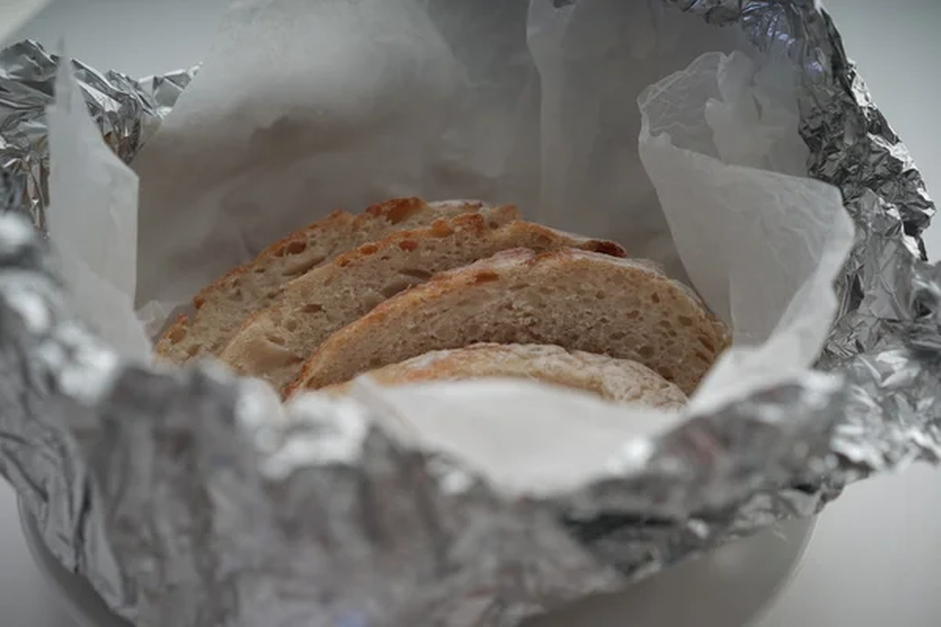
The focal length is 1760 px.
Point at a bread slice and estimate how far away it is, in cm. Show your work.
Position in the image: (535, 315)
Edges: (309, 359), (704, 309)
Apparent size = √((704 - 309)² + (359 - 309)²) = 398 px
Real size ≈ 12.5 cm
Depth = focal length · real size / apparent size = 1760 · 12.5 / 398 = 55.3 cm
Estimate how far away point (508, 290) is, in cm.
55.4
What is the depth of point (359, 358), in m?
0.55
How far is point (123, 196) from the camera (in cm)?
50.0
